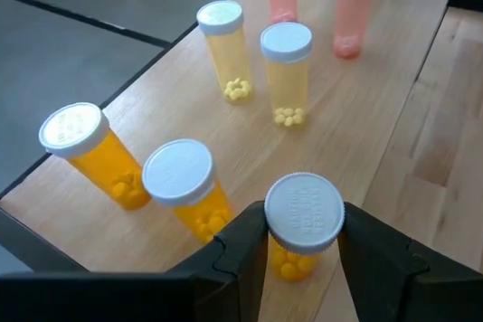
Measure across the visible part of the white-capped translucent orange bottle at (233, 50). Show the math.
True span ≈ 2.2 cm
Edge pixels: (211, 55), (246, 48)
Apparent span = √((246 − 211)² + (55 − 48)²) = 36 px
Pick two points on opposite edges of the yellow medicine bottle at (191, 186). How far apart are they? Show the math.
True span ≈ 2.1 cm
Edge pixels: (171, 207), (214, 164)
Apparent span = √((214 − 171)² + (207 − 164)²) = 61 px
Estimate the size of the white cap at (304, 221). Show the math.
True span ≈ 2.7 cm
Edge pixels: (304, 173), (304, 254)
Apparent span = 254 − 173 = 81 px
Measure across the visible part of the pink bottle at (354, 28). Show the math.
True span ≈ 2.2 cm
Edge pixels: (335, 27), (365, 29)
Apparent span = √((365 − 335)² + (29 − 27)²) = 30 px
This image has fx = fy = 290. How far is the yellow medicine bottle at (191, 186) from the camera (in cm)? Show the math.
Depth = focal length × true span ÷ apparent span = 290 × 2.1 ÷ 61 = 10.0 cm
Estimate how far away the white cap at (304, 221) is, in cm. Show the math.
Depth = focal length × true span ÷ apparent span = 290 × 2.7 ÷ 81 = 9.7 cm
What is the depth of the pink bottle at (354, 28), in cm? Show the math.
Depth = focal length × true span ÷ apparent span = 290 × 2.2 ÷ 30 = 21.3 cm
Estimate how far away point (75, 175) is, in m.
0.183
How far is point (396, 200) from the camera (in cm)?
31.4
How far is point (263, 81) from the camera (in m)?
0.215
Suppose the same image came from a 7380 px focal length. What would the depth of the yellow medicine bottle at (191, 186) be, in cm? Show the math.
Depth = focal length × true span ÷ apparent span = 7380 × 2.1 ÷ 61 = 254.1 cm
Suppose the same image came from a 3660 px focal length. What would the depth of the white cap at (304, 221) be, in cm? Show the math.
Depth = focal length × true span ÷ apparent span = 3660 × 2.7 ÷ 81 = 122.0 cm
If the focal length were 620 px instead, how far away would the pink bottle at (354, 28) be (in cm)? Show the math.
Depth = focal length × true span ÷ apparent span = 620 × 2.2 ÷ 30 = 45.5 cm
